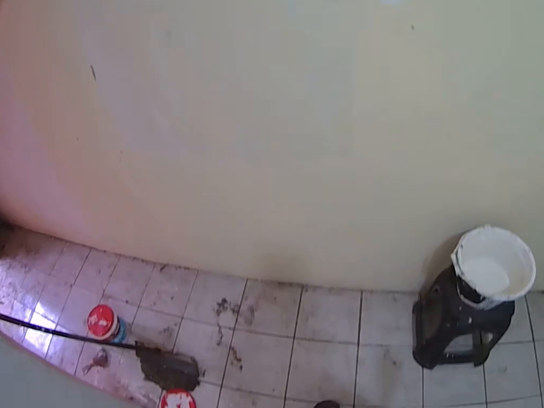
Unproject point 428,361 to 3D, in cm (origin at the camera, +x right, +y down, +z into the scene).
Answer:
(65.2, 71.5, 121.3)

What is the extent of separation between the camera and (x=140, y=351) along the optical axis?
153.4 centimetres

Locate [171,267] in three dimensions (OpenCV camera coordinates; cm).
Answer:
(-62.7, 38.0, 192.0)

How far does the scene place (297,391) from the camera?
1.314 m

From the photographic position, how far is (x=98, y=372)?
5.060 feet

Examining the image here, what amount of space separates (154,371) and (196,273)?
62.5 cm

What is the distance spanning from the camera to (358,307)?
60.47 inches

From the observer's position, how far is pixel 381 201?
1150 mm

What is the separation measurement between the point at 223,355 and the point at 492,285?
1247mm

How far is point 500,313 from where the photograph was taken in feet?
3.090

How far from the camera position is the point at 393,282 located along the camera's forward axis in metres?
1.453

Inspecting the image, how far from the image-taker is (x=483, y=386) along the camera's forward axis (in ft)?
3.637

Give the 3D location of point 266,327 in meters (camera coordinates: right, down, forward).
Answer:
(-0.048, 0.615, 1.577)

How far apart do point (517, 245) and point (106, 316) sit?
1899mm

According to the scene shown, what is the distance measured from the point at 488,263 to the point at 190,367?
4.531ft

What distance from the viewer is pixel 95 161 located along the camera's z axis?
1374mm

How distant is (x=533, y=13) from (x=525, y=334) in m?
2.115

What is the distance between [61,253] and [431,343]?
106.40 inches
